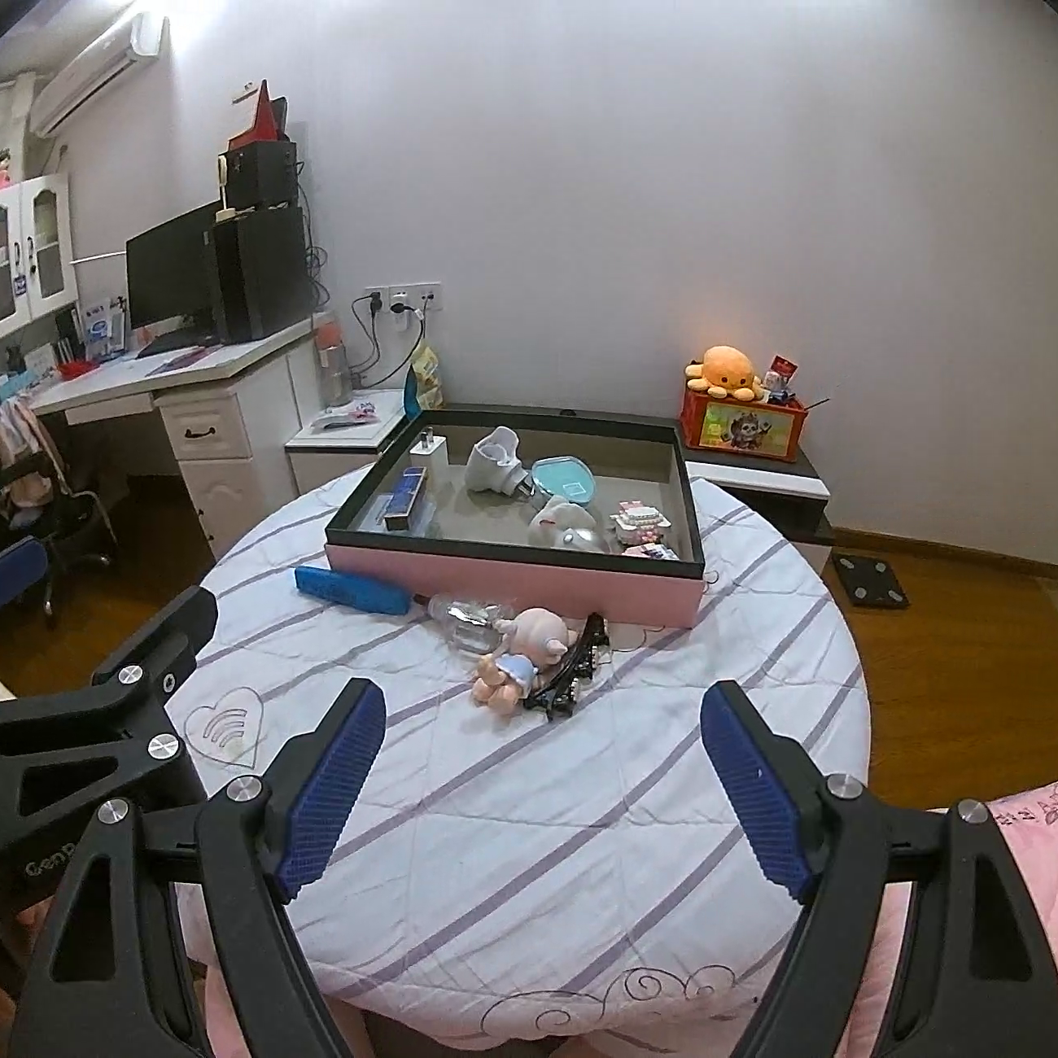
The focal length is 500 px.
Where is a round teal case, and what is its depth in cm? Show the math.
Position in the image: (564, 478)
Edges: (532, 466), (595, 487)
Span in the image = sqrt((595 - 532)^2 + (487 - 466)^2) = 66 px
Physical span: about 6.2 cm
Depth = focal length * physical span / span in the image = 500 * 6.2 / 66 = 47.0 cm
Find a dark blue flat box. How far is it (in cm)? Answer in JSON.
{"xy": [404, 499], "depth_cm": 39.9}
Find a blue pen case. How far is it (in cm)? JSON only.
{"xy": [350, 590], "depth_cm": 36.4}
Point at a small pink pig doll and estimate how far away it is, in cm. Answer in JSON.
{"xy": [523, 652], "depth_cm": 31.6}
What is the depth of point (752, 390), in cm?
118.8
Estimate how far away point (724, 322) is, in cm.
126.5
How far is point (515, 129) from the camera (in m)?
0.988
